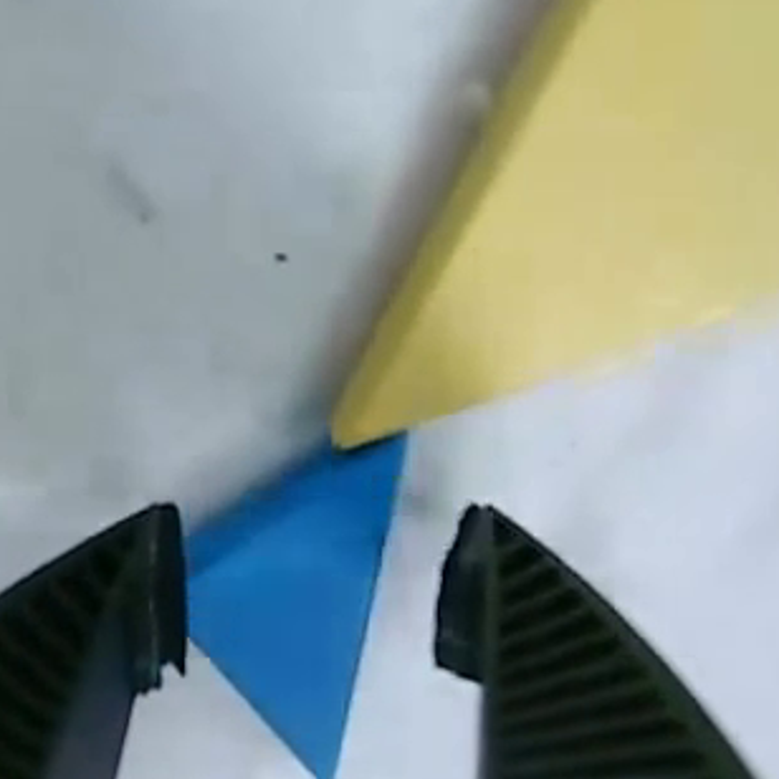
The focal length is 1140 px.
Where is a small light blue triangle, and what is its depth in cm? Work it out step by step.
Location: (292, 593)
Opposite edges: (190, 572), (371, 612)
Size in the image = sqrt((371 - 190)^2 + (612 - 572)^2) = 185 px
Physical size: about 2.0 cm
Depth = focal length * physical size / size in the image = 1140 * 2.0 / 185 = 12.3 cm
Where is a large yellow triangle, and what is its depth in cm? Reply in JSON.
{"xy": [717, 99], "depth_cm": 9.6}
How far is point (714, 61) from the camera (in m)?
0.095
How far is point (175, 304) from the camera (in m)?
0.114
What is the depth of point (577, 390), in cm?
11.6
